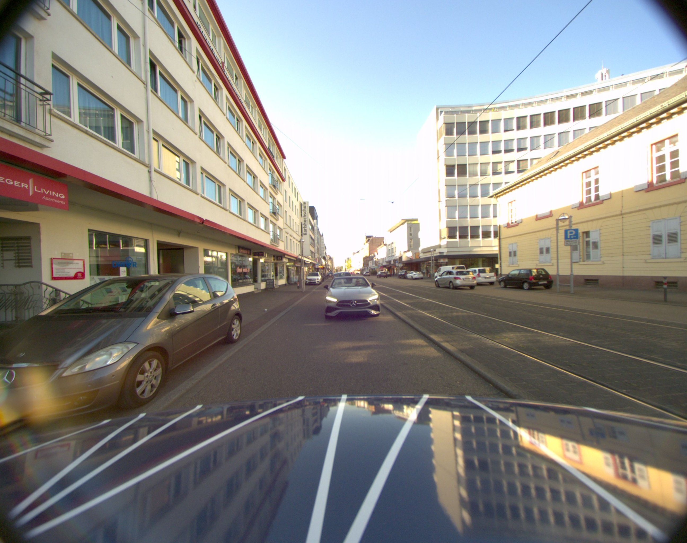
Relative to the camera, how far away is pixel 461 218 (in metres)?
37.4

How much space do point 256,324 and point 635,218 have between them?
20373 millimetres

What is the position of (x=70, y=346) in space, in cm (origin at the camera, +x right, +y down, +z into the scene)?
(-302, 79, 265)

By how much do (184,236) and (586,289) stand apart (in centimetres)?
2311

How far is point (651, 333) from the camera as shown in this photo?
551 centimetres

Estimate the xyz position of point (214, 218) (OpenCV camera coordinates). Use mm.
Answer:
(-6885, -2923, 12740)

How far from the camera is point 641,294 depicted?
12.2m

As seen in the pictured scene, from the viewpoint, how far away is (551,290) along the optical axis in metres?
15.9

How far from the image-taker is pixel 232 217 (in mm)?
14918

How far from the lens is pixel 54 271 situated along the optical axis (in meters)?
5.50

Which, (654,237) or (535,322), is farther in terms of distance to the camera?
(654,237)

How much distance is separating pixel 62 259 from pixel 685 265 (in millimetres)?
23633

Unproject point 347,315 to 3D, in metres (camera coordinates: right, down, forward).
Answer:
(0.09, 1.26, 7.43)

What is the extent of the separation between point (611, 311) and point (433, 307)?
6.07 m

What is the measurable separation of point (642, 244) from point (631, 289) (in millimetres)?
2518

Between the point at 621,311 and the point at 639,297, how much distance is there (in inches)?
201

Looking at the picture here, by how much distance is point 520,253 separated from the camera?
21879 millimetres

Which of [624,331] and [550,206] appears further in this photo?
[550,206]

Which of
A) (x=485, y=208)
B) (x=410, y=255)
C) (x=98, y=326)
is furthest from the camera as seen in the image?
(x=410, y=255)

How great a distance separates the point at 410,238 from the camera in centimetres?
5746

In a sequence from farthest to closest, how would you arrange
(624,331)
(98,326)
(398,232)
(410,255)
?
(398,232) > (410,255) > (624,331) > (98,326)

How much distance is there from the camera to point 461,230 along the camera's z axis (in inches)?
1472

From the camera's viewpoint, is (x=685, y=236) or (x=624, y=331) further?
(x=685, y=236)
